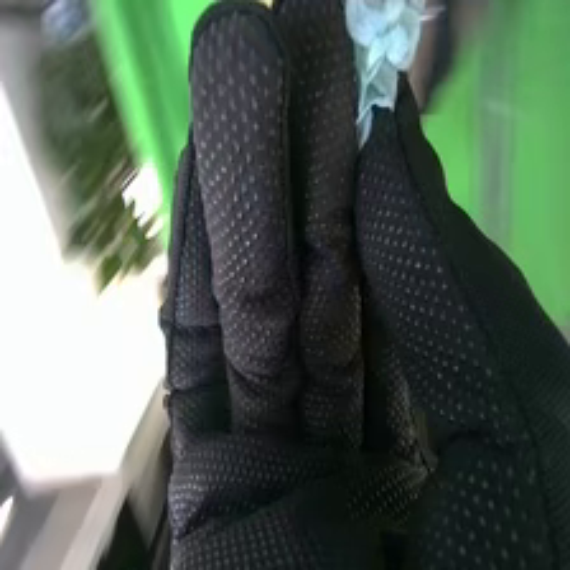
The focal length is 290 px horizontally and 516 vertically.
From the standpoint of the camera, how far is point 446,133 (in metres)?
1.12

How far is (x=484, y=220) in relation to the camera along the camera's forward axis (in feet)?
3.84

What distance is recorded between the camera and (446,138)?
1126 mm
